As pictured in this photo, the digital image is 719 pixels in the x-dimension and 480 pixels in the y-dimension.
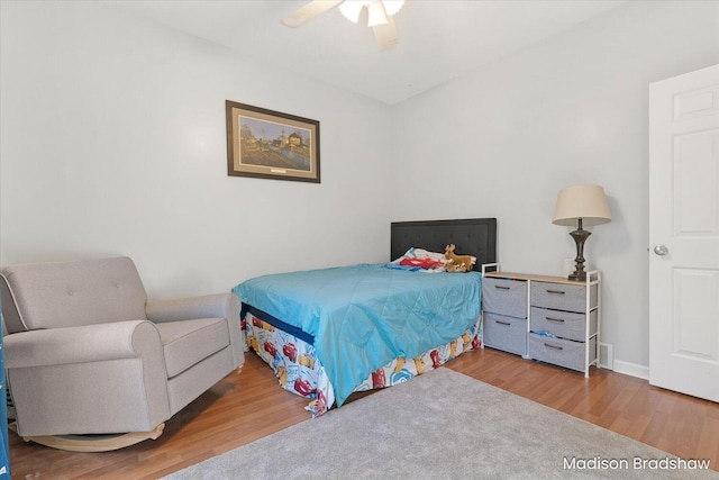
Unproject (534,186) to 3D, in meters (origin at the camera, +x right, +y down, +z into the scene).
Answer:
(1.56, -0.48, 2.98)

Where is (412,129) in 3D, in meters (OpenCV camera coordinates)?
(0.65, -1.34, 4.05)

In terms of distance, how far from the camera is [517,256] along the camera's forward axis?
3.12 m

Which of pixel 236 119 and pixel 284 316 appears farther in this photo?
pixel 236 119

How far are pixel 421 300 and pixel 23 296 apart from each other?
2.35 m

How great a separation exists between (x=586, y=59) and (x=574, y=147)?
2.23 feet

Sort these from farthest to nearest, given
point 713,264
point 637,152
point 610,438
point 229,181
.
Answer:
1. point 229,181
2. point 637,152
3. point 713,264
4. point 610,438

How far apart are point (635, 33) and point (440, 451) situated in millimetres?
3058

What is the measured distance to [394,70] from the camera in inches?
133

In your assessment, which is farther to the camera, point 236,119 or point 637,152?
point 236,119

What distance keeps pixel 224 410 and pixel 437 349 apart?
157cm

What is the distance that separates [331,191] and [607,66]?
2627 millimetres

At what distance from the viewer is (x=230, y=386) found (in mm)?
2354

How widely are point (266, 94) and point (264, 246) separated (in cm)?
148

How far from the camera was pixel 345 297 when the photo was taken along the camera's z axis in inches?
83.7

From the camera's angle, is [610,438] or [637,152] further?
[637,152]

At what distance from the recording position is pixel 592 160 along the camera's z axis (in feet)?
8.56

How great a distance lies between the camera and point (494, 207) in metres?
3.28

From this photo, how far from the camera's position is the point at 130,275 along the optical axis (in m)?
2.29

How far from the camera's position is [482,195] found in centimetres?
338

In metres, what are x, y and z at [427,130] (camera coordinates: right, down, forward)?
(0.79, -1.27, 3.88)

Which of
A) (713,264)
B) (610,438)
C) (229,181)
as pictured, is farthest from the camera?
(229,181)

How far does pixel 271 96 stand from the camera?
3266 millimetres
